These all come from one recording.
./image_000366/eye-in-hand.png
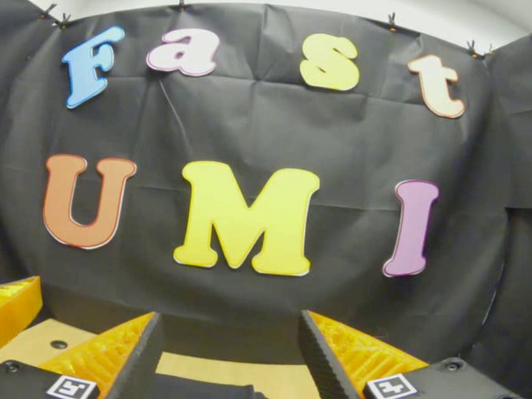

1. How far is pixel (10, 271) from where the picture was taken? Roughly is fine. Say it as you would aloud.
Seventy centimetres.
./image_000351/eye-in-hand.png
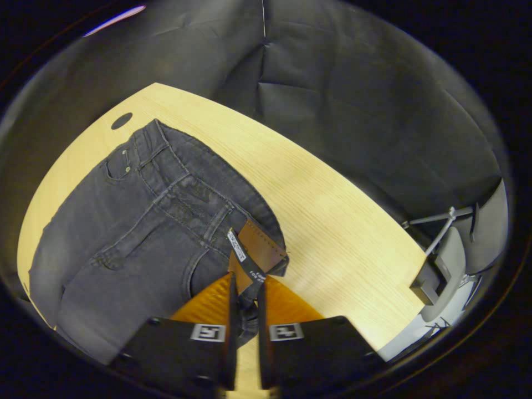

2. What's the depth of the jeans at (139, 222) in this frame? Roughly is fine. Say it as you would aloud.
Sixteen centimetres.
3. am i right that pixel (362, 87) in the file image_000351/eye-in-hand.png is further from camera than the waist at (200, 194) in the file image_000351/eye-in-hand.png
Yes.
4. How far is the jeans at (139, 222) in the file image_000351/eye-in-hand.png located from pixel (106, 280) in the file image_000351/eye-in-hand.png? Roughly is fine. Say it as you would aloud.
Nine centimetres.
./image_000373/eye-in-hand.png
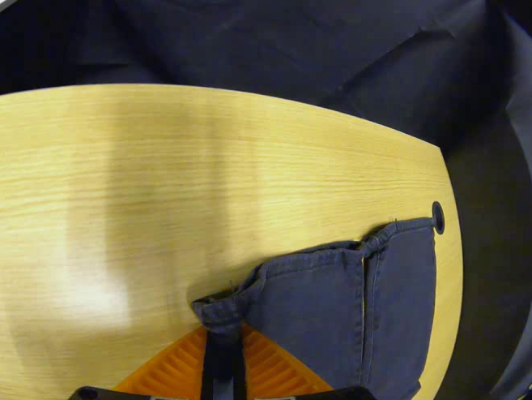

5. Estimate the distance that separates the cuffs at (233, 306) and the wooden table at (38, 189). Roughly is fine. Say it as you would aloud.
Fourteen centimetres.
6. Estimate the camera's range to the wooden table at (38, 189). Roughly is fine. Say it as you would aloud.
Ten centimetres.
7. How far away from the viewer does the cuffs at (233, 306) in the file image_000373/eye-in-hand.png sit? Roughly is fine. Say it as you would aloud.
Fourteen centimetres.
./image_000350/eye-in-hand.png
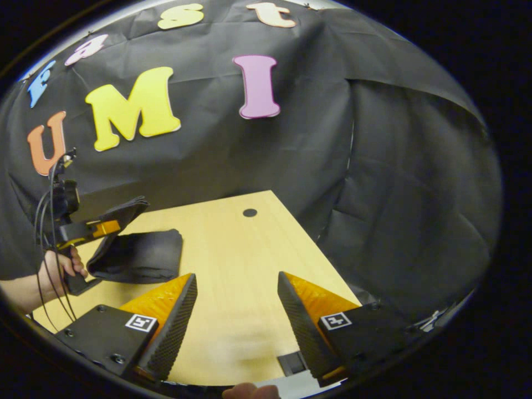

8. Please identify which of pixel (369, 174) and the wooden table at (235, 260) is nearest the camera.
The wooden table at (235, 260).
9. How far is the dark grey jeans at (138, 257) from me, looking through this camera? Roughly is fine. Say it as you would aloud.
Forty centimetres.
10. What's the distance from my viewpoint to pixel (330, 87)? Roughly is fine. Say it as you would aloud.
Sixty-seven centimetres.
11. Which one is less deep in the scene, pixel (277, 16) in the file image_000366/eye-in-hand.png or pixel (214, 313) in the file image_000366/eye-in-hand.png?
Pixel (214, 313) in the file image_000366/eye-in-hand.png.
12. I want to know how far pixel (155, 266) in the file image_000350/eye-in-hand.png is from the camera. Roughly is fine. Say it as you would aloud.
Thirty-nine centimetres.
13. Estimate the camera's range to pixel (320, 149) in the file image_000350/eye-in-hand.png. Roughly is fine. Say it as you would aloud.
Eighty centimetres.
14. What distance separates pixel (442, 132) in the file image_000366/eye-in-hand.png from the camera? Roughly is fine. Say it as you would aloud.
Ninety centimetres.
